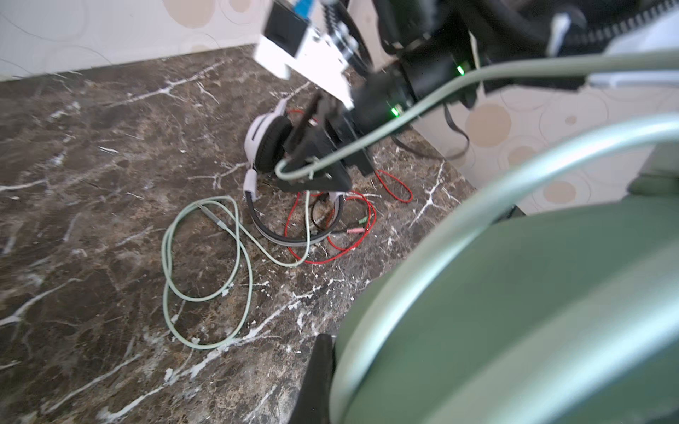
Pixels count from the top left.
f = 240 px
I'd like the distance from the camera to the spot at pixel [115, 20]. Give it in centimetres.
43.3 cm
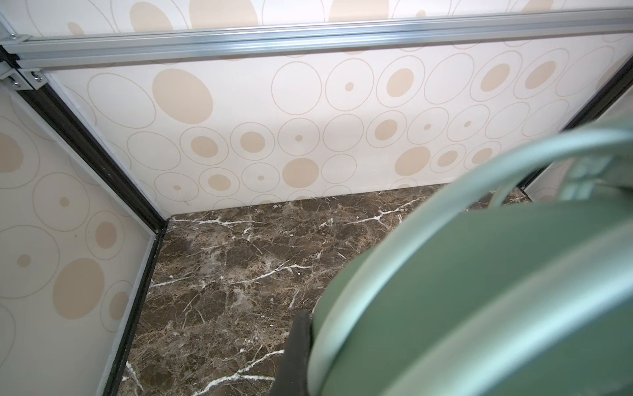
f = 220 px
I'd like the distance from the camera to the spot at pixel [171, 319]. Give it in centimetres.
48.8 cm
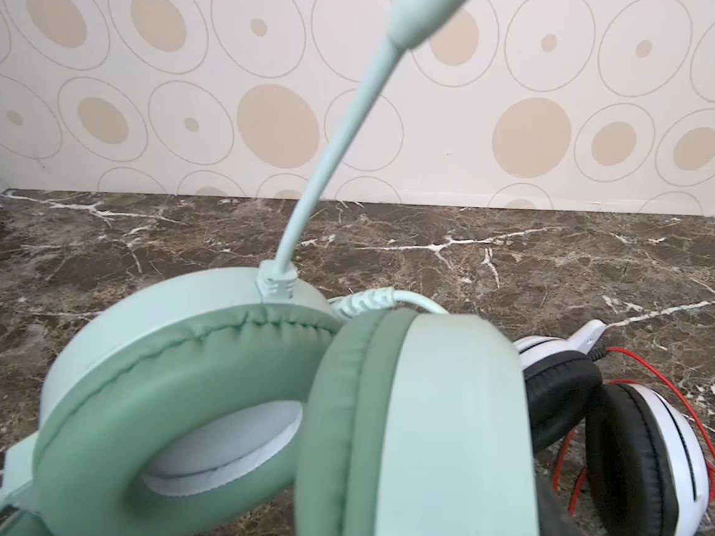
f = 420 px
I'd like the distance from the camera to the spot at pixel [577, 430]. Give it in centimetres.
32.9 cm
